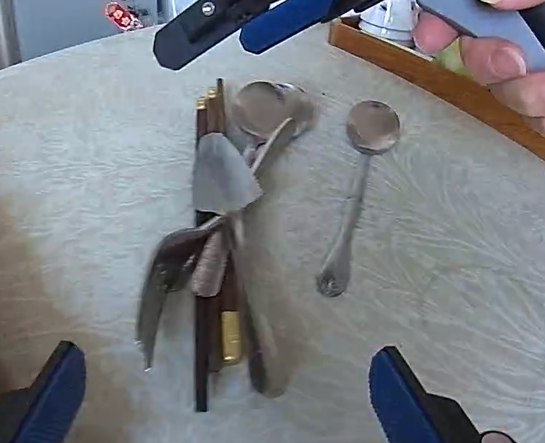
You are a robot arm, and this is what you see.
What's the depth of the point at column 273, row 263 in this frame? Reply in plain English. Relative to the camera, the point at column 273, row 263 sits at a depth of 222 mm.
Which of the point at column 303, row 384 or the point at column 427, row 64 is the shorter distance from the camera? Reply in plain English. Between the point at column 303, row 384 and the point at column 427, row 64, the one more in the foreground is the point at column 303, row 384.
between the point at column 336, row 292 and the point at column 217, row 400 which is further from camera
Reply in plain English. In this photo, of the point at column 336, row 292 and the point at column 217, row 400, the more distant one is the point at column 336, row 292.
